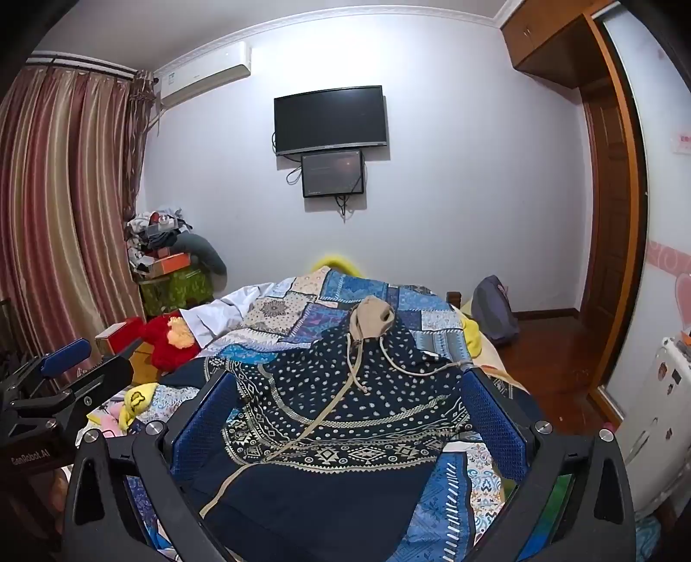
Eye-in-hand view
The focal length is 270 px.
[request] camera to the smaller screen near [333, 173] distance pls
No need to be exact.
[reply] 1.6 metres
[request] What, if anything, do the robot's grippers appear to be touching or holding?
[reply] Possibly the patterned garment
[request] distance from camera to the spot at [214, 210]? No need to be exact.
[reply] 1.8 metres
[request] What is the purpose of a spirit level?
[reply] A spirit level is used to check whether a surface is perfectly horizontal or vertical.
[request] distance camera the wall-mounted television near [331, 119]
No need to be exact.
[reply] 1.4 metres
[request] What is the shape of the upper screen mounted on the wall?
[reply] Rectangular
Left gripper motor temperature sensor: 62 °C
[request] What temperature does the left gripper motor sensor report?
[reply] The left gripper motor sensor reports a temperature of 62 °C.
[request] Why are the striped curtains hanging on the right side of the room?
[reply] The striped curtains are in fact hanging on the left side of the room.
